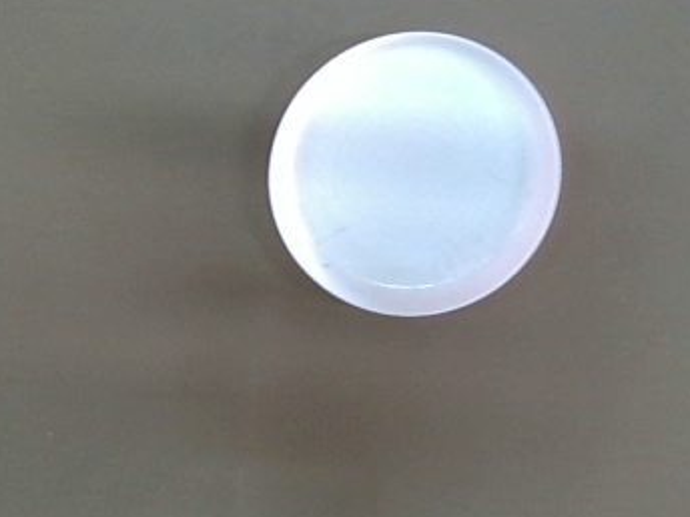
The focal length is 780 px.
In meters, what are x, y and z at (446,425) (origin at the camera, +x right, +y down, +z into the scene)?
(0.074, 0.123, 0.569)

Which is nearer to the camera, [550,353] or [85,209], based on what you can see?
[85,209]

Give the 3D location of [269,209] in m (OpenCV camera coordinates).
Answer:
(-0.050, -0.033, 0.516)

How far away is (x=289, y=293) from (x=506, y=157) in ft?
0.56

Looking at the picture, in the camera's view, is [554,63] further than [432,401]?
No

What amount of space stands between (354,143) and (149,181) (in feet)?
0.45

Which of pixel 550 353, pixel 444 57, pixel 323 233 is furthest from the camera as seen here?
pixel 550 353

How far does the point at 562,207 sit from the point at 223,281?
23.2cm

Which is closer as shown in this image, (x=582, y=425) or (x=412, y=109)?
(x=412, y=109)

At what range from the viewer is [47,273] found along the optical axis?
52.9cm

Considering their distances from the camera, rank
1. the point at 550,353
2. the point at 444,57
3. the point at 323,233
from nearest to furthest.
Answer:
1. the point at 444,57
2. the point at 323,233
3. the point at 550,353

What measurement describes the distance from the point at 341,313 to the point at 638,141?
0.736 ft

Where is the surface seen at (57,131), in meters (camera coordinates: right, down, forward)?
(-0.187, -0.083, 0.498)

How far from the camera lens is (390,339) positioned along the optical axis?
0.55 metres

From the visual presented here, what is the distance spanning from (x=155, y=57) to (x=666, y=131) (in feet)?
1.07

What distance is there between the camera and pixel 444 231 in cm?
51.7

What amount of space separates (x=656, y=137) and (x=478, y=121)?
0.12 meters

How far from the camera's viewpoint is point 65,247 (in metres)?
0.52

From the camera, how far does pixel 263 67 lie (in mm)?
488

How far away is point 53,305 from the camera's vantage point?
0.54 m

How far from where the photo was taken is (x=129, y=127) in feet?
1.64

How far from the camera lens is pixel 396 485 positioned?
1.920 ft

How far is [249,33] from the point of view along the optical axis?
1.578ft
